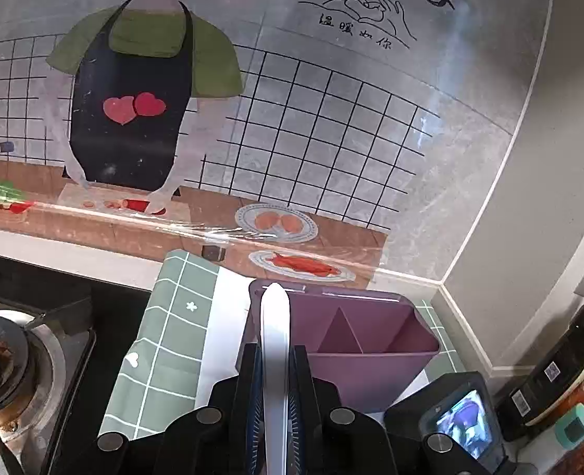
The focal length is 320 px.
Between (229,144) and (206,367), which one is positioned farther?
(229,144)

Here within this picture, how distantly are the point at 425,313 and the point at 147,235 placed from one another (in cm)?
45.0

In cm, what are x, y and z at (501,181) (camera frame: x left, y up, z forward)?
(-33.5, 9.7, 42.8)

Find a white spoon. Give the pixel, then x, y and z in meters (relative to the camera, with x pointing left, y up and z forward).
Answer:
(275, 443), at (0.006, -0.083, 0.111)

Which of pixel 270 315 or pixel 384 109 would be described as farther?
pixel 384 109

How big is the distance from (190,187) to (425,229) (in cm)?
35.4

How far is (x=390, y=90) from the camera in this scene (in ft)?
1.21

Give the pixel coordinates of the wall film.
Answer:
[178,224]

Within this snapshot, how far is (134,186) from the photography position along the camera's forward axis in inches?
15.58

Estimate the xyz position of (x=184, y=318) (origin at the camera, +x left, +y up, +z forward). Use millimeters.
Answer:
(125, -92, 349)

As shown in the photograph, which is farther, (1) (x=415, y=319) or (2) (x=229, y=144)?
(2) (x=229, y=144)

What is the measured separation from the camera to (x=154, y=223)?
0.42 m

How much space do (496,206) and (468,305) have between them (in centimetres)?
16.5

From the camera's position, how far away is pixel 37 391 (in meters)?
0.20

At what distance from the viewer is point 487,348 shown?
386 mm

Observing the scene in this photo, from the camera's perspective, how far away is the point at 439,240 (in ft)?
1.60

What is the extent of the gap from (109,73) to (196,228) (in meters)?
0.25

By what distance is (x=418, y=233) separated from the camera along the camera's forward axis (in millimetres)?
477

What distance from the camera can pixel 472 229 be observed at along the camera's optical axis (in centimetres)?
48.1
